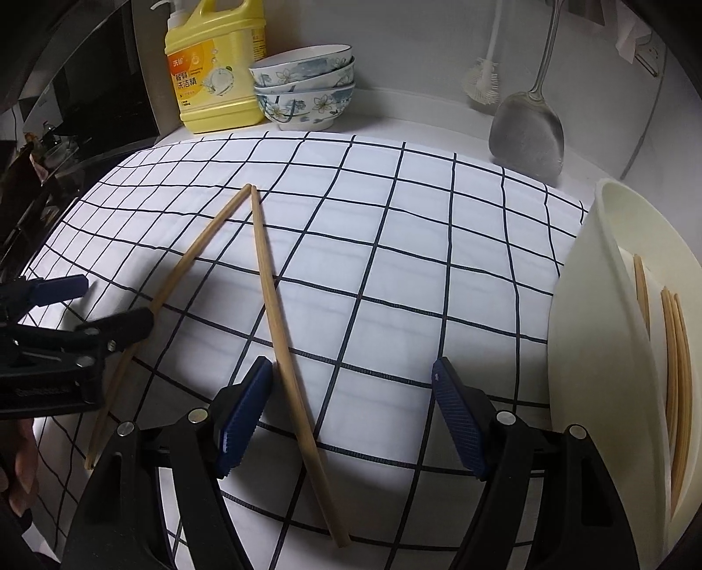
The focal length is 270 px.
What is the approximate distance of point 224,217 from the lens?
6.97 inches

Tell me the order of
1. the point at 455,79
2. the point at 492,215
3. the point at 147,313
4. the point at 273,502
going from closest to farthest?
the point at 273,502, the point at 147,313, the point at 492,215, the point at 455,79

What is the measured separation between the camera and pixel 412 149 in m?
0.211

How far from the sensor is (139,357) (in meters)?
0.118

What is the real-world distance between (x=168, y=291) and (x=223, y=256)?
0.043 metres

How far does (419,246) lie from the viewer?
0.167m

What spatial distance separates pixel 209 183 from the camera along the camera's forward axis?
0.207 m

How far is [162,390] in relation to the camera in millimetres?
110

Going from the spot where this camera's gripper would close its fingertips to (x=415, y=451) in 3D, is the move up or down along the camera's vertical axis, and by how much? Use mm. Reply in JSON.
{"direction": "down", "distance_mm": 30}

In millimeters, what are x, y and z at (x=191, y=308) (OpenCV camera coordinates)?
(-94, 5, 138)

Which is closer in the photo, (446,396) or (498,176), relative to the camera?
(446,396)

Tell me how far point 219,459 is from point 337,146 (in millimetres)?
245

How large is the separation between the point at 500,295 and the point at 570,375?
7.0cm

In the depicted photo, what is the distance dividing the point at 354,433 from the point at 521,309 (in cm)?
12.1

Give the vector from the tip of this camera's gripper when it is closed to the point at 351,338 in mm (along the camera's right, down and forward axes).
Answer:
(-2, -17, 3)

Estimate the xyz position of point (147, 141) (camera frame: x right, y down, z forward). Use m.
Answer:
(-0.353, -0.271, 0.301)

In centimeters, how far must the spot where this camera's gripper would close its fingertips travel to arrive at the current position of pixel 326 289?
4.8

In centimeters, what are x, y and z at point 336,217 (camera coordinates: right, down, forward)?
(-1.1, -5.6, 17.9)

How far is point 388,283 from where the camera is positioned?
150mm

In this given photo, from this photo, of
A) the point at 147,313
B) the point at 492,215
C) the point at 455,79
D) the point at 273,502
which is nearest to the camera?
the point at 273,502

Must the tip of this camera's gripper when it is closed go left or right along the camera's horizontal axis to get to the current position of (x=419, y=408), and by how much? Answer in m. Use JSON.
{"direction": "right", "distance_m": 0.029}

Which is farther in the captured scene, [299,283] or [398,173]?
[398,173]

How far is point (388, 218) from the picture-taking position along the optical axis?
0.589 feet

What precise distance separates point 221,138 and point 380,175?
0.635 feet

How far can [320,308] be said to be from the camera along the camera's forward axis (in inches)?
5.53

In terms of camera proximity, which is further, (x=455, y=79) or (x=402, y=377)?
(x=455, y=79)

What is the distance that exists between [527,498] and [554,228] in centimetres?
21.1
